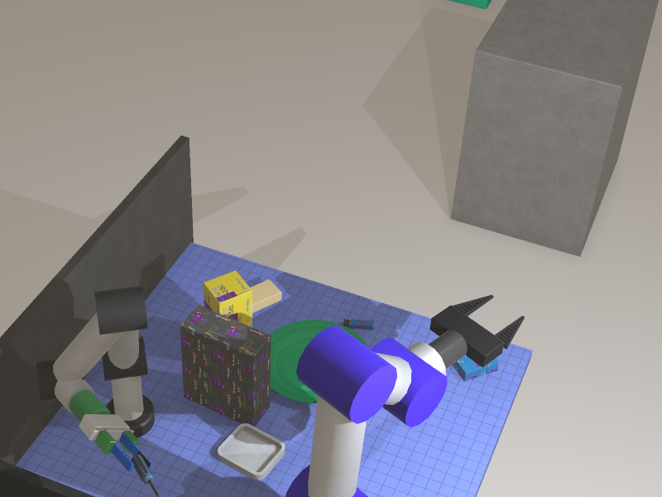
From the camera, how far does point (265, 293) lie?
8.495ft

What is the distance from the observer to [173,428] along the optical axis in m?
2.32

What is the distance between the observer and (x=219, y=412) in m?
2.35

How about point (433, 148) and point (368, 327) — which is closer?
point (368, 327)

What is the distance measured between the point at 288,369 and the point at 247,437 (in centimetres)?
20.1

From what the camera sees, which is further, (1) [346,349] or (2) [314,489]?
(2) [314,489]

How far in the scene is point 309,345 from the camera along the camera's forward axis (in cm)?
182.6

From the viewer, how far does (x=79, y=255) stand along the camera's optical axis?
2258 mm

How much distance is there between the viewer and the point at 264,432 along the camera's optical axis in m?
2.31

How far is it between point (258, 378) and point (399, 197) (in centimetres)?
193.6

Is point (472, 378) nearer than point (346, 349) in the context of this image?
No

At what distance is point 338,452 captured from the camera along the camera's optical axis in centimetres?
189.8

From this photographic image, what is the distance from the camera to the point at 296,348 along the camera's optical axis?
8.196ft

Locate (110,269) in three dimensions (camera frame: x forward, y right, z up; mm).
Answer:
(2382, -448, -43)

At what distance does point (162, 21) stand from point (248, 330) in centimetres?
295.4

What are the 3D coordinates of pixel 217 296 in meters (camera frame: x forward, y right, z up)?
(2.340, -0.227, -0.097)

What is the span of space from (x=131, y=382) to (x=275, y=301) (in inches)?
18.86
